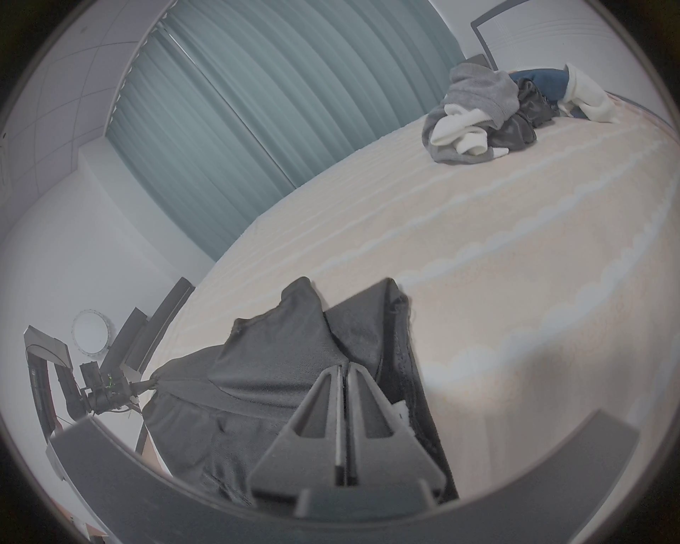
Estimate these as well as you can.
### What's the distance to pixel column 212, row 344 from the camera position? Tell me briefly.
Estimated at 28.5 centimetres.

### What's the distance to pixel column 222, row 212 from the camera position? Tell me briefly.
Estimated at 172.3 centimetres.

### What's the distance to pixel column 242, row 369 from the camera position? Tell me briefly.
Estimated at 15.9 centimetres.

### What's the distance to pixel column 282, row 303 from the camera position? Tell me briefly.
Estimated at 20.3 centimetres.

